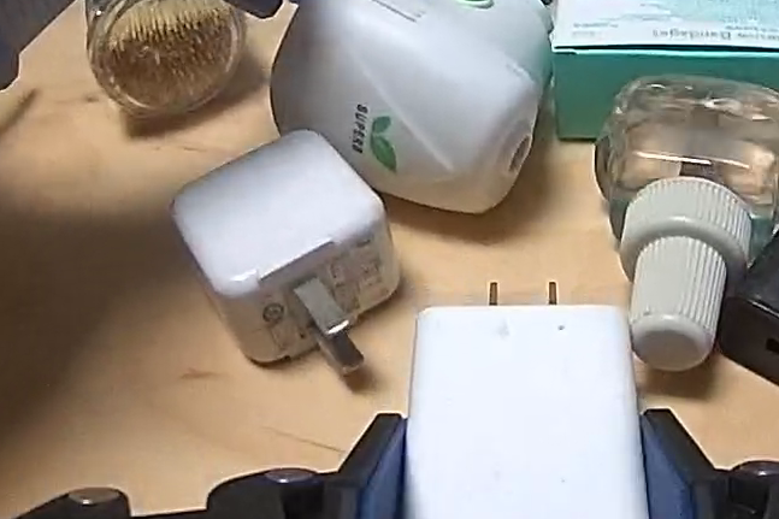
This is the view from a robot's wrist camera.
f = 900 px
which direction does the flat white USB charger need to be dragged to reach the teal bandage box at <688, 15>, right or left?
right
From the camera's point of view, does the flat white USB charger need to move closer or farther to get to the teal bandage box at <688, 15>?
farther
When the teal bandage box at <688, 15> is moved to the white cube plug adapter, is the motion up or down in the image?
down
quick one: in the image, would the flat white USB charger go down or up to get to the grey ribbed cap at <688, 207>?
up
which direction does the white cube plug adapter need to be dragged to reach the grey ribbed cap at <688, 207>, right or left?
right
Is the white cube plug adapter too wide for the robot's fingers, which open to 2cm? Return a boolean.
true
